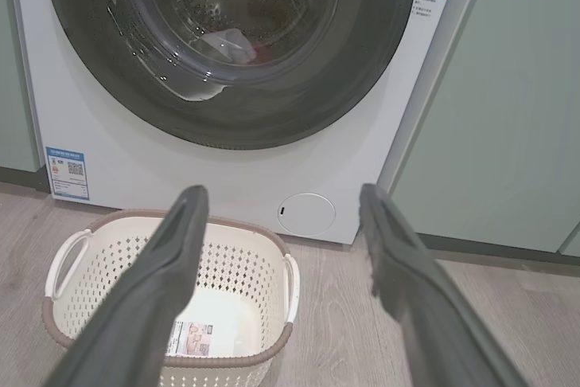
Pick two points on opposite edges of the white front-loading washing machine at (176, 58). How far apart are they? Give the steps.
Real size ≈ 60.8 cm
Edge pixels: (27, 58), (422, 58)
Apparent size = 422 - 27 = 395 px
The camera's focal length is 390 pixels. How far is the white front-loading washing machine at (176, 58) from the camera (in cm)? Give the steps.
Depth = focal length × real size / apparent size = 390 × 60.8 / 395 = 60.0 cm
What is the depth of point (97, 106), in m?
0.640
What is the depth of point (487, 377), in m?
0.053
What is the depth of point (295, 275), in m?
0.523
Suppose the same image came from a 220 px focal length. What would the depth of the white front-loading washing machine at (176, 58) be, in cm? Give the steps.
Depth = focal length × real size / apparent size = 220 × 60.8 / 395 = 33.9 cm
